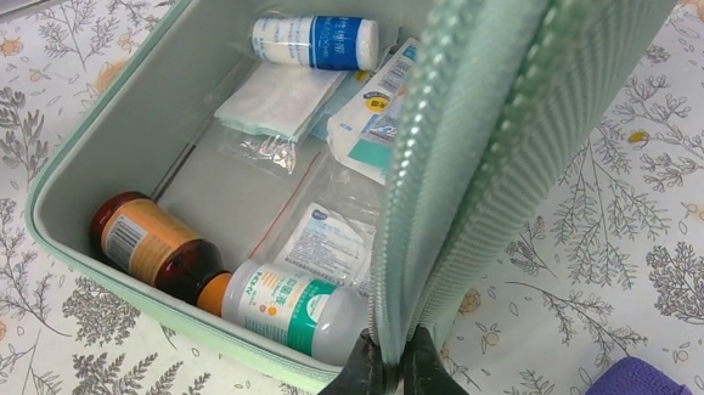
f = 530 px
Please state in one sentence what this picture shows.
The picture shows an open, pale green case containing bottles and packaged supplies, resting on a surface with a botanical print.
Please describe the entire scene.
An open, pale green case with a zipper edge holds a brown bottle, a white bottle with a green and white label, a white container with a blue label, and several plastic-wrapped packets. It rests on a white surface printed with plants and flowers, and a purple object is partly visible in the lower right corner. Dark gripper tips appear at the bottom of the view, by the edge of the case's raised lid.
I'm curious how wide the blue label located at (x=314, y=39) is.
~1.2 in.
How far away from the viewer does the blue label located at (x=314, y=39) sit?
~13.7 in.
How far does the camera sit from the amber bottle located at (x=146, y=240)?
~11.6 in.
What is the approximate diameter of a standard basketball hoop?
About 18 inches (46 centimetres)
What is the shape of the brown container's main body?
Cylindrical
